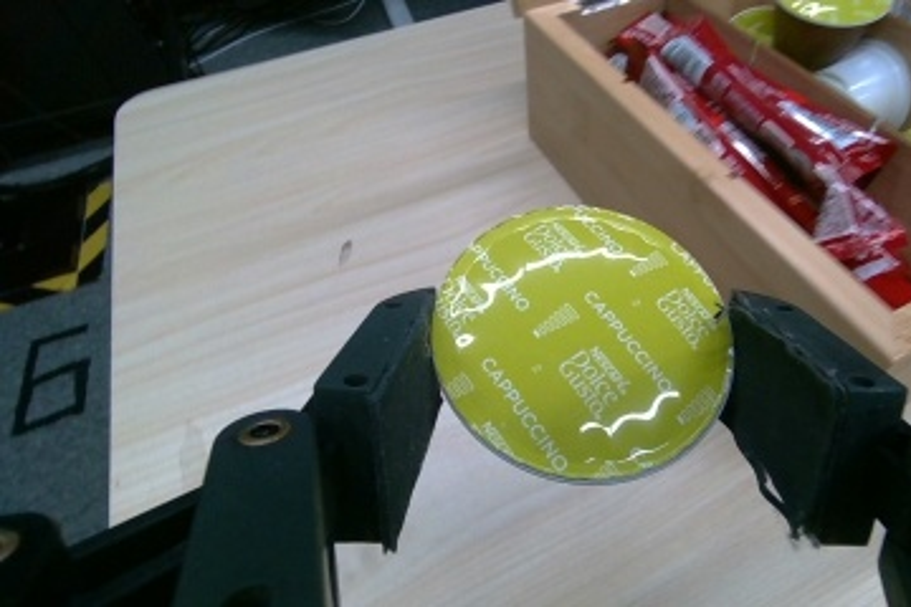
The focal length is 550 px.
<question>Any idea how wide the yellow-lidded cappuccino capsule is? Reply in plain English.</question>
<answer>It measures about 0.048 m.</answer>
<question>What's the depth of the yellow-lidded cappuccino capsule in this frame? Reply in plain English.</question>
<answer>0.086 m.</answer>
